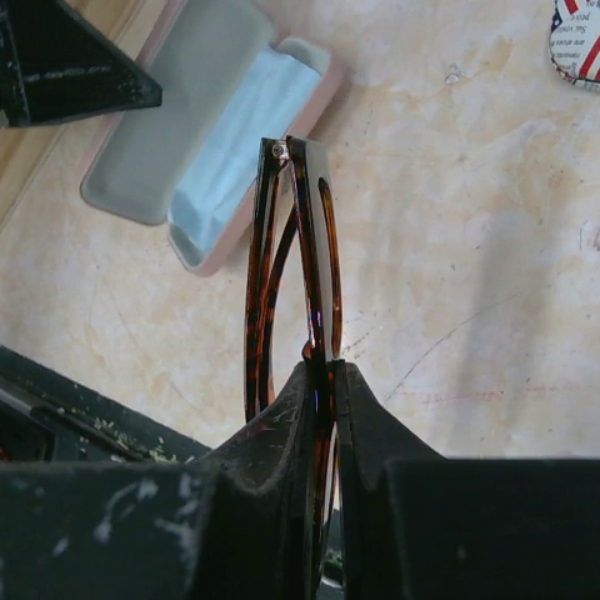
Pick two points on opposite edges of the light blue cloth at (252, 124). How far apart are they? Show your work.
Actual size ≈ 13.7 cm
Edges: (185, 233), (294, 59)
Size in the image = sqrt((294 - 185)^2 + (233 - 59)^2) = 205 px
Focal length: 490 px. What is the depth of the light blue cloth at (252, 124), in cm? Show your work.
Distance = focal length * actual size / size in the image = 490 * 13.7 / 205 = 32.7 cm
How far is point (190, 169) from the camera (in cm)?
34.4
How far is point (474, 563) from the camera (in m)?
0.030
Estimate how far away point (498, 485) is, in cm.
3.3
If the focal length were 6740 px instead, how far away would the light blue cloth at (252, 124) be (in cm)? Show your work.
Distance = focal length * actual size / size in the image = 6740 * 13.7 / 205 = 450.4 cm
